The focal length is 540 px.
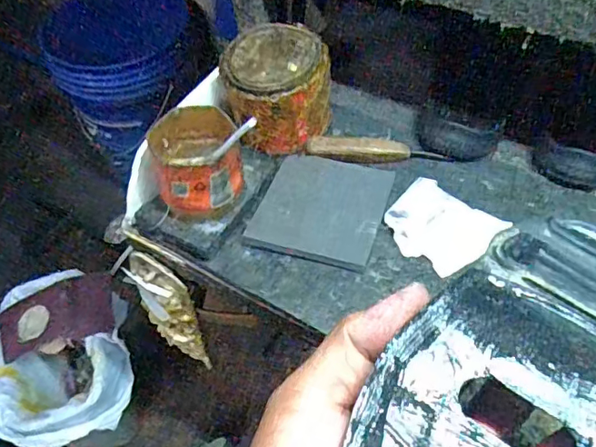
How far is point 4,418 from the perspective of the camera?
787mm

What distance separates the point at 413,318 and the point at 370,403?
35 millimetres

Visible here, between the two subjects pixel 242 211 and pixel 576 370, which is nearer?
pixel 576 370

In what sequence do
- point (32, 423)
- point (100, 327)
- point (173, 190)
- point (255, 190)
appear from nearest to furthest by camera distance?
1. point (173, 190)
2. point (255, 190)
3. point (32, 423)
4. point (100, 327)

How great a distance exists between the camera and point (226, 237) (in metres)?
0.509

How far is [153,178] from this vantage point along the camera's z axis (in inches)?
20.37

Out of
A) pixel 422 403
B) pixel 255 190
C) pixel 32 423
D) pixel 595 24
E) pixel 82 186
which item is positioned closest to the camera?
pixel 422 403

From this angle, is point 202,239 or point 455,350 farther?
point 202,239

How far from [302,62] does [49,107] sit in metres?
0.852

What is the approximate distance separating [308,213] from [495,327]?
0.330m

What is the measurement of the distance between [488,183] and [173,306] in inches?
13.82

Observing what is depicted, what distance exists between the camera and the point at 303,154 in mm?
574

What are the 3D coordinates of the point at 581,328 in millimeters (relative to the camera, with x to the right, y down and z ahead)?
(106, 39, 203)

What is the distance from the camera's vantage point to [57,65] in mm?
1154

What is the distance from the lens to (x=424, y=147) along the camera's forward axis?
1.861ft

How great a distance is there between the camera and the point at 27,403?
0.836 m

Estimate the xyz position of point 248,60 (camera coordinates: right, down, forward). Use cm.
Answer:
(-4.8, -15.9, 52.7)

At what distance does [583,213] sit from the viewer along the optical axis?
50.5 cm

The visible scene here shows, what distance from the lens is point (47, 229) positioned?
3.969 feet

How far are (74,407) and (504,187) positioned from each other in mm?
667

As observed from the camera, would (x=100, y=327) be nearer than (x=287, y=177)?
No

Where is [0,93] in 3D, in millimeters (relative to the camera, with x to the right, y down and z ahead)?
(-616, -270, 1120)

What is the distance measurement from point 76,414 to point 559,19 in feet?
2.565
